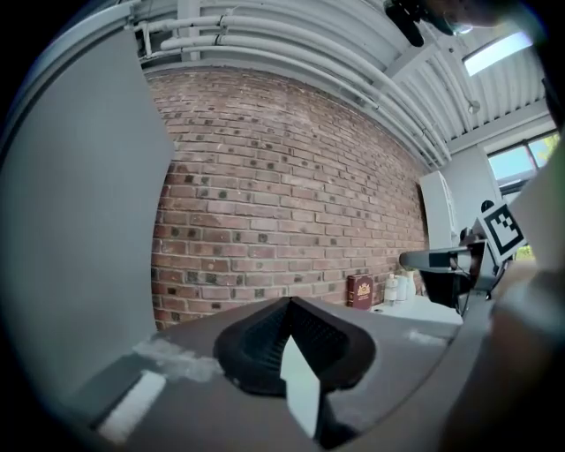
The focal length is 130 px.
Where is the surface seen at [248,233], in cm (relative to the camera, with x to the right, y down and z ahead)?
(-15.4, 1.9, 53.7)

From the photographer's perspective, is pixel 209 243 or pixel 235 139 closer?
pixel 209 243

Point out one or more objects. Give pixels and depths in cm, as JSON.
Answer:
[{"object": "book", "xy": [360, 289], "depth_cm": 61.8}]

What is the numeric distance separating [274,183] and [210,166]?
12.06 inches

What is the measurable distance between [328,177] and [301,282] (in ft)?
1.889

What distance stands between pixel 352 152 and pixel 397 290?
0.977 meters

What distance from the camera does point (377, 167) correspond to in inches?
34.91

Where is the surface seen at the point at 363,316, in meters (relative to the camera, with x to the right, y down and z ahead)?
(0.048, 0.054, 0.066)

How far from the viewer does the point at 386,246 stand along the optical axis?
79.4 centimetres

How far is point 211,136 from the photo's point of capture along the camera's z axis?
531mm

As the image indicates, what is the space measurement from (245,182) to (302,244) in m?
0.379

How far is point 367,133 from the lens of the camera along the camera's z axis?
93.6 cm

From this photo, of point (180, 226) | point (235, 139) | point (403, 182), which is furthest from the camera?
point (403, 182)

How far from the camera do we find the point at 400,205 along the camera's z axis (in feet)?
3.045

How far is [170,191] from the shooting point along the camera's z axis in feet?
1.490

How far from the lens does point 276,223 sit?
0.580m

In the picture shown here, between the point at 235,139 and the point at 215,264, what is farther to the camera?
the point at 235,139

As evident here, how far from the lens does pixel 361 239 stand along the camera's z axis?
2.372ft
